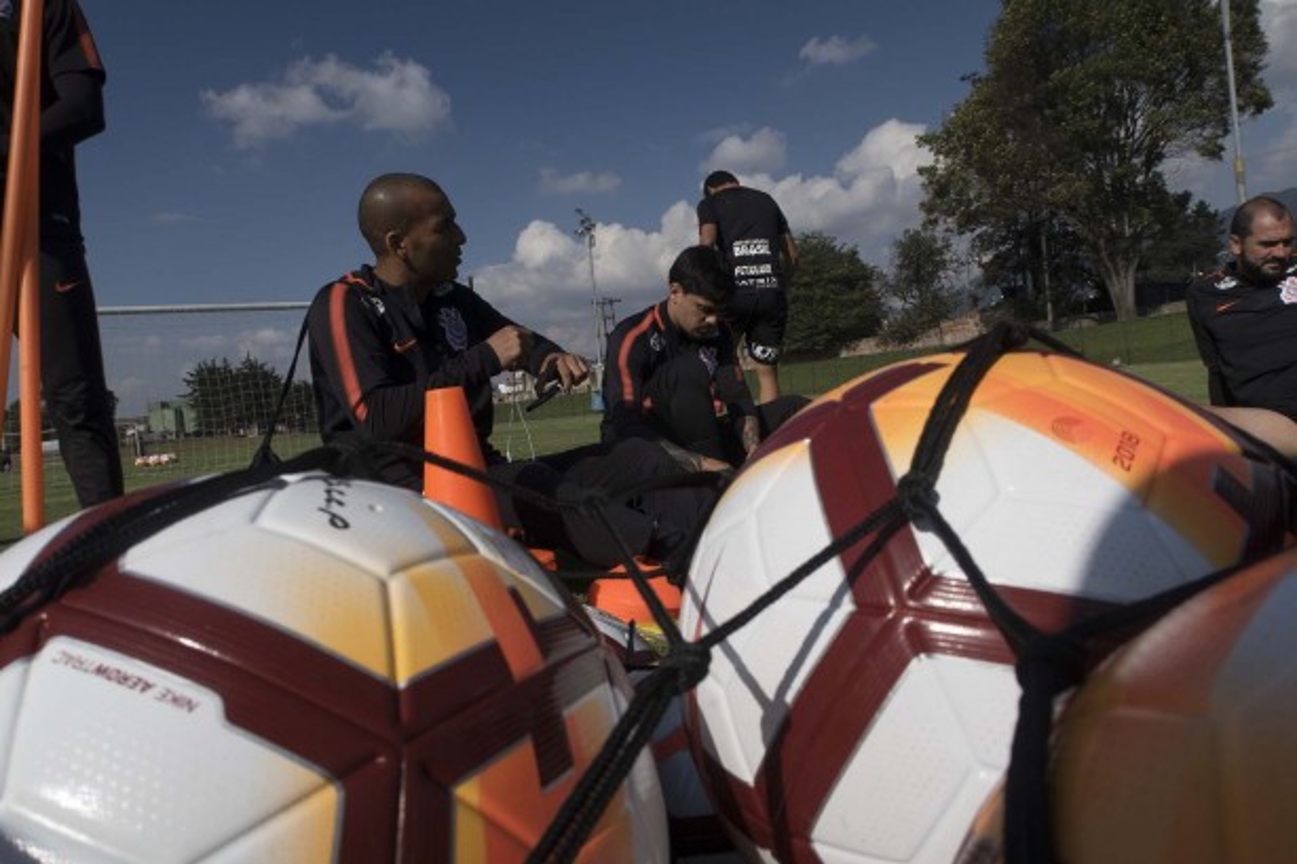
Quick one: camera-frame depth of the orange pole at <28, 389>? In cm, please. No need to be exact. Close to 340 cm.
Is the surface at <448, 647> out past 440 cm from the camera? No
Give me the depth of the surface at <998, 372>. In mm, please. It's 2322 mm away.
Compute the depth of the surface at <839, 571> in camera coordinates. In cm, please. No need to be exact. It's 220 cm away.
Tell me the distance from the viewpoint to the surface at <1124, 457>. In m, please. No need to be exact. About 2.20 m.
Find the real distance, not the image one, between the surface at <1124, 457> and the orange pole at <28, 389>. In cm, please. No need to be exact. Somewhere around 277 cm.
